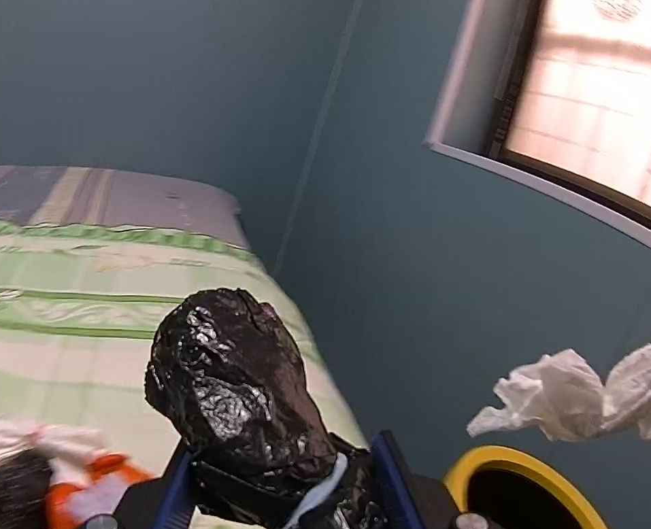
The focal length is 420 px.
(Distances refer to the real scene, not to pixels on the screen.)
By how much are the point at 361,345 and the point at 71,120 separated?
139.2 centimetres

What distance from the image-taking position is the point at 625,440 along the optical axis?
17.81 inches

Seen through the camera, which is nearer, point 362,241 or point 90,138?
point 362,241

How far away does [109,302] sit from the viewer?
54.1 centimetres

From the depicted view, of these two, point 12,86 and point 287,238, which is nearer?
point 12,86

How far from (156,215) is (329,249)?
63.2 centimetres

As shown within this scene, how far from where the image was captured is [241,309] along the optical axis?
0.457 feet

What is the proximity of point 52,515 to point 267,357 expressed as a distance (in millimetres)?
244

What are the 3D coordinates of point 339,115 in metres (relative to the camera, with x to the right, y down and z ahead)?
(0.065, -0.598, 1.595)

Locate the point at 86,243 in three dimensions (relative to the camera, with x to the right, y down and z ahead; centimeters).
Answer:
(-44.0, -5.6, 69.2)

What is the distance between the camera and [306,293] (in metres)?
1.606

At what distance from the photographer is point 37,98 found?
1284mm

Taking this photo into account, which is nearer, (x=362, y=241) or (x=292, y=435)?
(x=292, y=435)

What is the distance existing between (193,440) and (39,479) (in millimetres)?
242

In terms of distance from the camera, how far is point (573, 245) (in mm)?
621

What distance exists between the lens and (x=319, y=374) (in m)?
0.548

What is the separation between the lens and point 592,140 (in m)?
0.783

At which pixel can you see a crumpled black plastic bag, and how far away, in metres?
[245, 411], 0.107 metres
